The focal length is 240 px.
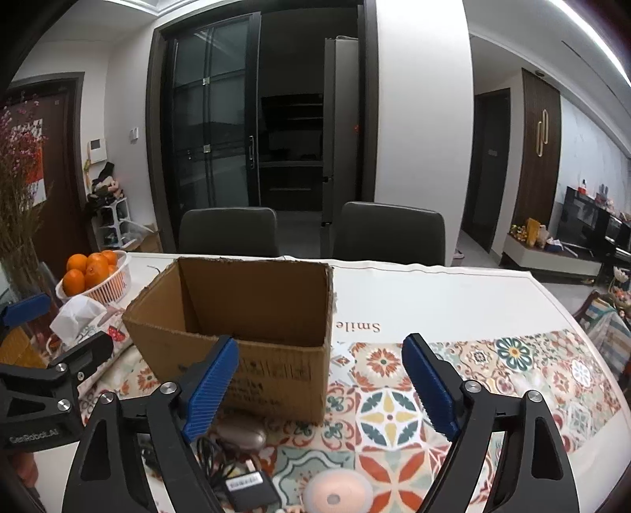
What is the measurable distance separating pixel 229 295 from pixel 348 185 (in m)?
1.371

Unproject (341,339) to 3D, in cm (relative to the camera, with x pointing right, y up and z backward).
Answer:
(3.7, -11.4, -39.5)

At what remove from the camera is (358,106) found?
125.7 centimetres

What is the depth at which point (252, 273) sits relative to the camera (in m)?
0.320

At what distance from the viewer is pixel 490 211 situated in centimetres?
246.7

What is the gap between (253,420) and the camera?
24.1 cm

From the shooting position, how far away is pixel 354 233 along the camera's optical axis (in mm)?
788

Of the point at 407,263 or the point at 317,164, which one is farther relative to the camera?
the point at 317,164

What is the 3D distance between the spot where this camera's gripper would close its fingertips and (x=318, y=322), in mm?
225

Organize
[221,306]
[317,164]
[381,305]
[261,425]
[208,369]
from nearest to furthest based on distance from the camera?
1. [208,369]
2. [261,425]
3. [221,306]
4. [381,305]
5. [317,164]

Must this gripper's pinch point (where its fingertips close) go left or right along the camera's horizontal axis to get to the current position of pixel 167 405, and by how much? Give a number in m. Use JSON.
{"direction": "left", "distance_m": 0.050}

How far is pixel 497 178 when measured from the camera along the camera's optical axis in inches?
86.84

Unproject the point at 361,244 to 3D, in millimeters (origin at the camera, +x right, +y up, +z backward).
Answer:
(140, 90, -788)

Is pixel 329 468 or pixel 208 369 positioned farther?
pixel 329 468

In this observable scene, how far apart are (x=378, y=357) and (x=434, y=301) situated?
213 mm

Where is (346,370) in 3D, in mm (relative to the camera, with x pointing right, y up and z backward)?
(40, -145, -338)

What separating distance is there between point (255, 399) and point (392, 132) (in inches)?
53.75

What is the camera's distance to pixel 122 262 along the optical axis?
0.525m

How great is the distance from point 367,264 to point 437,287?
7.51 inches

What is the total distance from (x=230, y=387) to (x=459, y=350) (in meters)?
0.362

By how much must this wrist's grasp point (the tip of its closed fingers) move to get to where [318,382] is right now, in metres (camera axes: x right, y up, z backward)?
(-0.002, -0.064, -0.075)

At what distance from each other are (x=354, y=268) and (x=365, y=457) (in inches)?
17.84

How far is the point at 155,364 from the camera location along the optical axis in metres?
0.230

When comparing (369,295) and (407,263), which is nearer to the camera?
(369,295)

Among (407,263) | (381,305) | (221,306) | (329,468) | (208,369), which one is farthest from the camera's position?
(407,263)

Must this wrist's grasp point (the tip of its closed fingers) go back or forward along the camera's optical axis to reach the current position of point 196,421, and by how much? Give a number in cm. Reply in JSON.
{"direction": "back", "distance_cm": 6.6}

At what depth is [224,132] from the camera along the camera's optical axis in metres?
1.299
